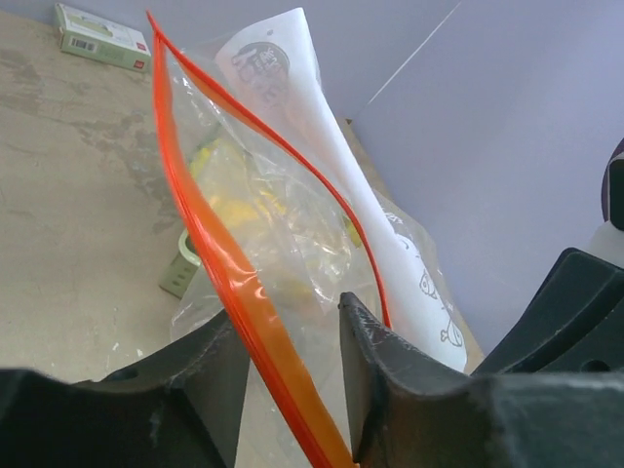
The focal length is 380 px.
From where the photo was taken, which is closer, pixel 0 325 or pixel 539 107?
pixel 0 325

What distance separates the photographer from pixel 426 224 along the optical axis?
86.2 centimetres

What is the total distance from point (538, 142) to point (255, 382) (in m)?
0.660

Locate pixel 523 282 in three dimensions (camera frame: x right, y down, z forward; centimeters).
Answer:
(39.9, 8.7, 72.9)

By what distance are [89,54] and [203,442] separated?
59.8 centimetres

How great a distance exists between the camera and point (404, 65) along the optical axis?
2.969ft

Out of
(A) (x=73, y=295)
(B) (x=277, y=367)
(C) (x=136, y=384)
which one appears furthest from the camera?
(A) (x=73, y=295)

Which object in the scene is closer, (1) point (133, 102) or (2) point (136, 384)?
(2) point (136, 384)

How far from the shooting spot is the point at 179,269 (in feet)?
1.202

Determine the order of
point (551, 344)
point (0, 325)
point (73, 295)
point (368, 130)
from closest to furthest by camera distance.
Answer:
point (551, 344) < point (0, 325) < point (73, 295) < point (368, 130)

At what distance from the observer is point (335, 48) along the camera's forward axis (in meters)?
0.771

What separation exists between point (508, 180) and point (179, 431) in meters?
0.803

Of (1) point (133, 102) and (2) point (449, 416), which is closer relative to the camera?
(2) point (449, 416)

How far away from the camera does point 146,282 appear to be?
39.4cm

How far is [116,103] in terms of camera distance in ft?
1.658

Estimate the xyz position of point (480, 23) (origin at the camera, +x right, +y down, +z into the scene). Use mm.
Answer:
(340, -445, 781)

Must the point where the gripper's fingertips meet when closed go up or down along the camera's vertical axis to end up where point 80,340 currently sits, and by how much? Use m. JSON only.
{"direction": "down", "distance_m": 0.065}

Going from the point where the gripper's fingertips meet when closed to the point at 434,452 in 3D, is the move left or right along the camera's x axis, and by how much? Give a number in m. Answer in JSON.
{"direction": "right", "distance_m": 0.023}

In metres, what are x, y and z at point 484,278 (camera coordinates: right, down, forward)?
(0.345, 0.084, 0.778)

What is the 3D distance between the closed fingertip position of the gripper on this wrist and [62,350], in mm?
273

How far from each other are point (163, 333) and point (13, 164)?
226mm

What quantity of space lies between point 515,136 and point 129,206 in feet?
2.279

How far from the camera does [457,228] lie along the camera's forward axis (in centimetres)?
81.3

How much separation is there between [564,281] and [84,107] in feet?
1.747

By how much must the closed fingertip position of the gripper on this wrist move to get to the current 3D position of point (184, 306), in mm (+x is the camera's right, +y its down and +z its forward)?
(-132, 49, 254)

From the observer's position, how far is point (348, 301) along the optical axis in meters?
0.138

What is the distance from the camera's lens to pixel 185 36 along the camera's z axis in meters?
0.612
